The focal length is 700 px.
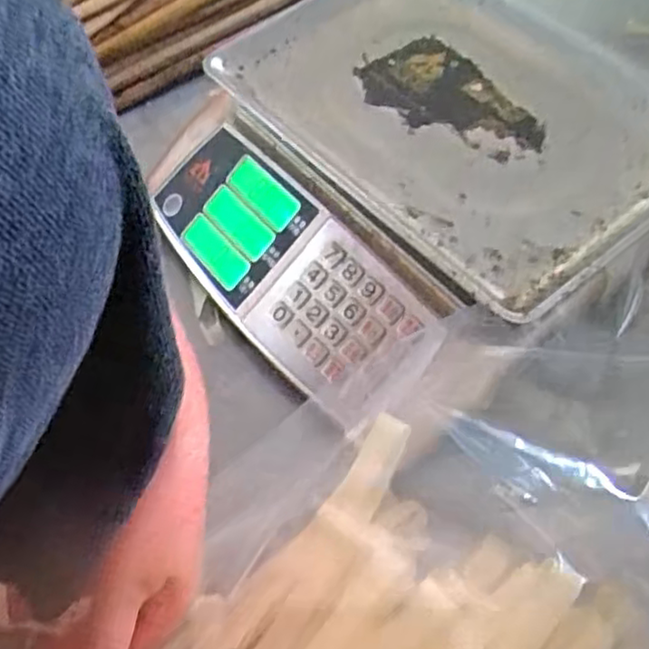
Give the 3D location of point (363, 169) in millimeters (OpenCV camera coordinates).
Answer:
(28, -111, 513)

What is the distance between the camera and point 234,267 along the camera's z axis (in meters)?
0.553

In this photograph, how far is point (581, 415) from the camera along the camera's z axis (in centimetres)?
47.4

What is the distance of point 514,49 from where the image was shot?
591 mm

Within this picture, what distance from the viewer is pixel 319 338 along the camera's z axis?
512mm

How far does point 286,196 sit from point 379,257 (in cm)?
9.7

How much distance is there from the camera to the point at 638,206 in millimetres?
484

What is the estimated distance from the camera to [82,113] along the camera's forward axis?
0.520 ft

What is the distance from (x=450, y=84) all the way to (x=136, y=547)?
1.423ft

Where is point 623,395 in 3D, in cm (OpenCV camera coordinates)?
(19.4, 4.7, 46.8)

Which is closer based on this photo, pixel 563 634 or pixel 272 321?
pixel 563 634

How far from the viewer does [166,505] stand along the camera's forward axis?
1.040 feet

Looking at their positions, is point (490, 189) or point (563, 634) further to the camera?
point (490, 189)

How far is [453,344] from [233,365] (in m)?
0.178

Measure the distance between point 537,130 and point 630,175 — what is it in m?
0.080

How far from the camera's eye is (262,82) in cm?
58.1

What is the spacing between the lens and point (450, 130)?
1.772ft

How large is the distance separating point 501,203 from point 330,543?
273mm

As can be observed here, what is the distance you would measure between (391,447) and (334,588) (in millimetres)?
89

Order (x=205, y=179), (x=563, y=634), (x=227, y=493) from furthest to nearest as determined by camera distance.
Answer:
(x=205, y=179)
(x=227, y=493)
(x=563, y=634)

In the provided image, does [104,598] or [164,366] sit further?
[104,598]

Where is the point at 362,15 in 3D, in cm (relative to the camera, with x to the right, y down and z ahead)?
(3.1, -25.8, 61.1)

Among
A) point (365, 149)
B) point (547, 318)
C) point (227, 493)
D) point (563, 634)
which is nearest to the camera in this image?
point (563, 634)
